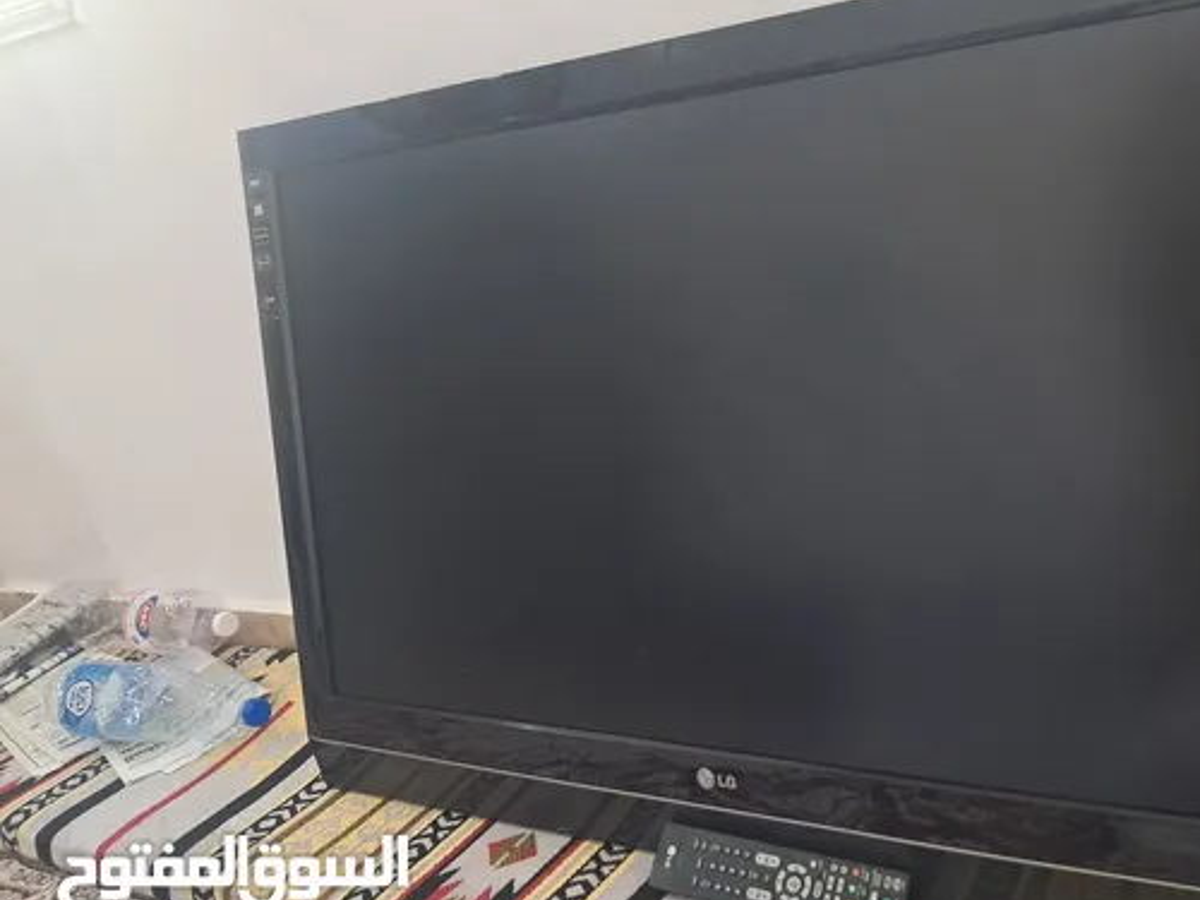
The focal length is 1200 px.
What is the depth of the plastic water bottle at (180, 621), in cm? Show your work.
Endpoints: (123, 616), (239, 626)
True span ≈ 15.4 cm
Apparent span = √((239 − 123)² + (626 − 616)²) = 116 px
Depth = focal length × true span ÷ apparent span = 1200 × 15.4 ÷ 116 = 159.3 cm
